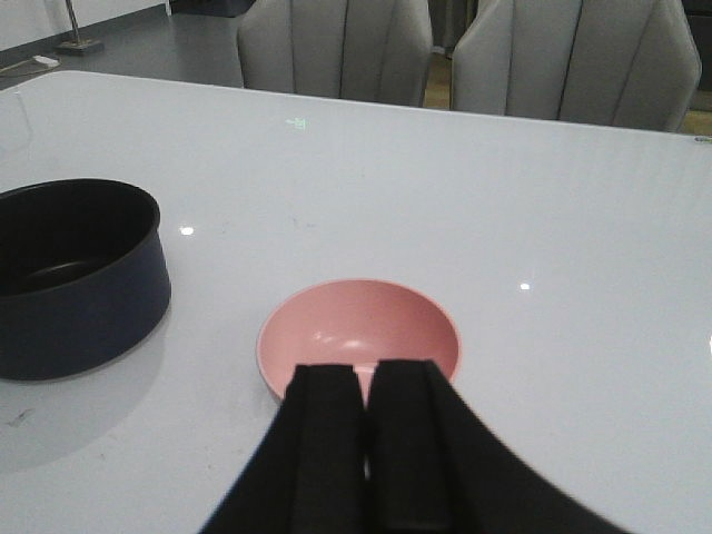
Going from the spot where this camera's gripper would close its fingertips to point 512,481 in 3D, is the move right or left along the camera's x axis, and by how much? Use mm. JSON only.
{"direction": "right", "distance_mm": 18}

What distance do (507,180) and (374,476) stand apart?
0.637 metres

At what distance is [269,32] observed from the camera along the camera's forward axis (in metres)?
1.325

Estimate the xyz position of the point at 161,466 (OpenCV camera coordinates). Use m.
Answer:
(-0.120, 0.134, 0.347)

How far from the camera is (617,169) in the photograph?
2.284ft

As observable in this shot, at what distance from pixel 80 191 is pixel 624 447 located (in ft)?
1.553

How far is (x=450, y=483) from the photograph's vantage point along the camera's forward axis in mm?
76

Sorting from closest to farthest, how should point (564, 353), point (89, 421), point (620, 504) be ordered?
point (620, 504)
point (89, 421)
point (564, 353)

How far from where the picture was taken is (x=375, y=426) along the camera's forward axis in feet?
0.289

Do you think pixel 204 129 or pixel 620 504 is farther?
pixel 204 129

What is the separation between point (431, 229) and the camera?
0.580 metres

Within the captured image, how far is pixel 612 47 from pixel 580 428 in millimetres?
1004

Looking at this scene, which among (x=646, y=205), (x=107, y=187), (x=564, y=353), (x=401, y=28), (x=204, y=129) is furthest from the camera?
(x=401, y=28)

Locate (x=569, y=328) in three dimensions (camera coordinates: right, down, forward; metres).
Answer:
(0.178, 0.062, 0.453)

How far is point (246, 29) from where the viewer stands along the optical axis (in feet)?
4.273

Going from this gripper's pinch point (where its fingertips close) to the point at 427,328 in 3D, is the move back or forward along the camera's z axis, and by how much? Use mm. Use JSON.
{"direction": "forward", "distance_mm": 265}

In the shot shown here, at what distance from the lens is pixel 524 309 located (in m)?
0.473

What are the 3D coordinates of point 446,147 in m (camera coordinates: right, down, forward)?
(0.130, -0.147, 0.759)

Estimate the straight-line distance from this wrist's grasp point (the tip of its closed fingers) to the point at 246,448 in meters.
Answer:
0.269

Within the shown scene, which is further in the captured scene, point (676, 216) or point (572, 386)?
point (676, 216)

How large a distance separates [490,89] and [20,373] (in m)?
1.062

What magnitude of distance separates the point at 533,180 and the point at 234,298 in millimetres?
399

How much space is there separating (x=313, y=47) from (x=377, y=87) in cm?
19.3

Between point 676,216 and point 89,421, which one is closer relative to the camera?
point 89,421

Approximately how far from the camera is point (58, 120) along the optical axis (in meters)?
0.846

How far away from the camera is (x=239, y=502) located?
72 mm

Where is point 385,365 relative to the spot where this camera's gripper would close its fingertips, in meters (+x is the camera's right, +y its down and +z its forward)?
(0.003, -0.010, -0.010)
